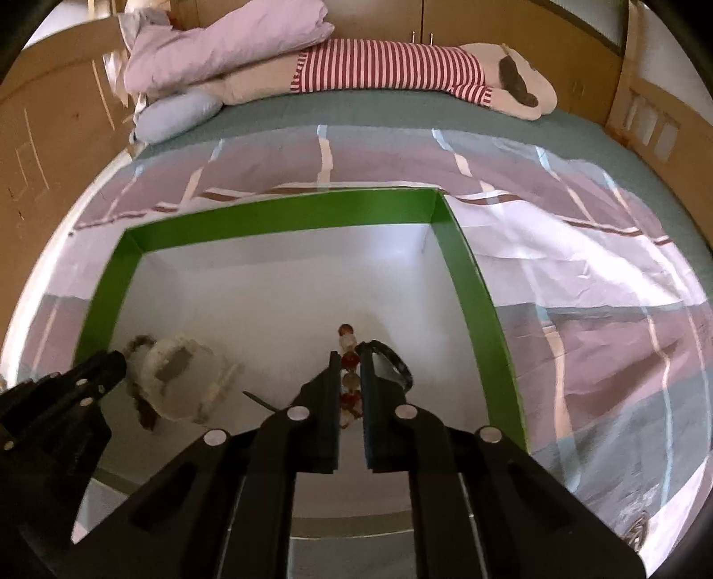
what is distance of pixel column 253, row 179 to the camera
(Unit: mm) -> The range from the camera to pixel column 253, row 179 is 326 millimeters.
What's the distance from my viewpoint to pixel column 309, row 87 (mm)? -> In camera coordinates, pixel column 309, row 87 has a depth of 566 millimeters.
For this photo, is pixel column 319, row 451 or pixel column 527, row 299 closer to the camera? -> For pixel column 319, row 451 versus pixel column 527, row 299, closer to the camera is pixel column 319, row 451.
Tell me the distance from the viewpoint to pixel column 231, row 212. (Unit: mm) -> The range from the camera to pixel column 231, row 212 is 188 millimeters.
